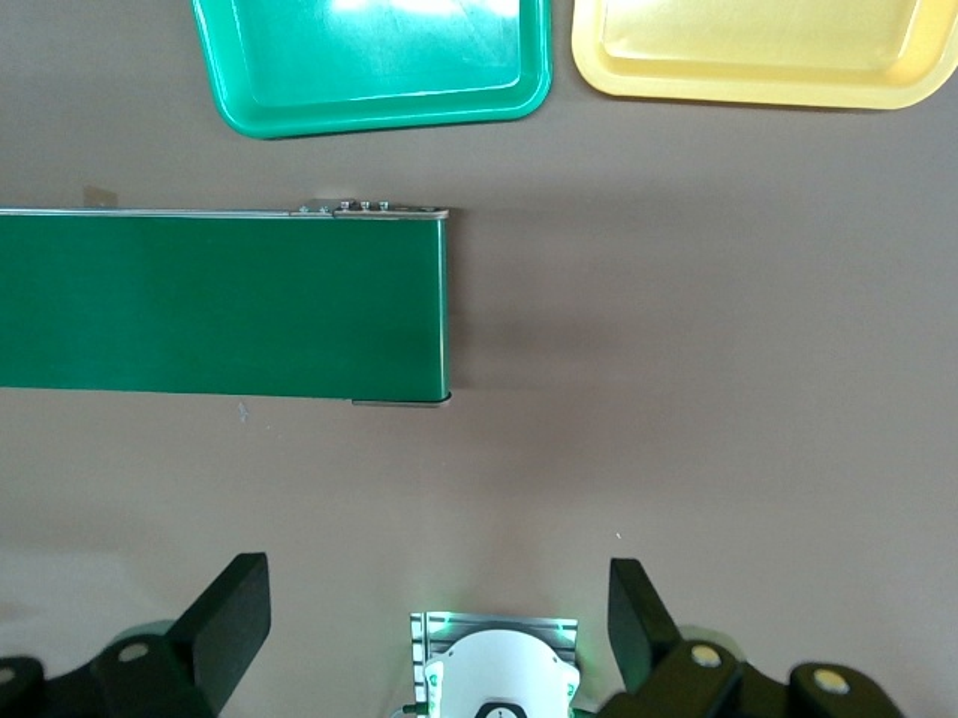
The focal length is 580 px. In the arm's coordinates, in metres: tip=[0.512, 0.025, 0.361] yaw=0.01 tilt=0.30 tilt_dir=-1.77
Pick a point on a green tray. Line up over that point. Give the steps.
Green tray: pixel (297, 66)
Going straight down, the gripper lands at: (491, 262)
Gap right in the picture: about -0.148 m
Gap up in the picture: about 0.154 m
Picture right, in the arm's axes = (cos(yaw), sin(yaw)) = (cos(0.01), sin(0.01)) = (1.000, 0.010)
Picture up, in the arm's axes = (-sin(yaw), cos(yaw)) = (-0.010, 1.000)
Move = gap right * picture right + gap up * picture up = -0.148 * (1.000, 0.010) + 0.154 * (-0.010, 1.000) = (-0.150, 0.153) m
New position = tip + move = (0.512, 0.025) + (-0.150, 0.153) = (0.362, 0.178) m
Distance to move = sqrt((-0.150)^2 + 0.153^2) = 0.214 m
Lined up before the move (within 0.02 m)? 0.214 >= 0.02, so no
